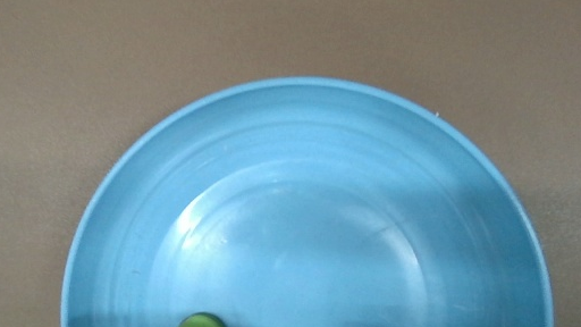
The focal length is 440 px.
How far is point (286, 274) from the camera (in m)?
0.200
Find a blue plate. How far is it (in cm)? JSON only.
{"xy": [309, 202], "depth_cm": 19.8}
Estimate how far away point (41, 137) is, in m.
0.212
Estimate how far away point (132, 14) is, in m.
0.208
